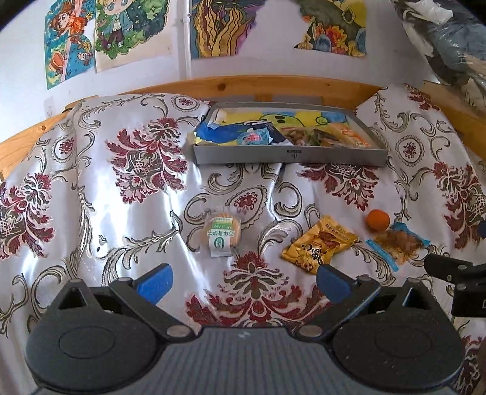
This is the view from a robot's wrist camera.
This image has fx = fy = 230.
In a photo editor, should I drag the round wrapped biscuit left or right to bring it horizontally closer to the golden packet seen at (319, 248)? Right
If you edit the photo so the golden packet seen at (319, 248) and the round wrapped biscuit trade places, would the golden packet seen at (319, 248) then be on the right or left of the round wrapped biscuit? Left
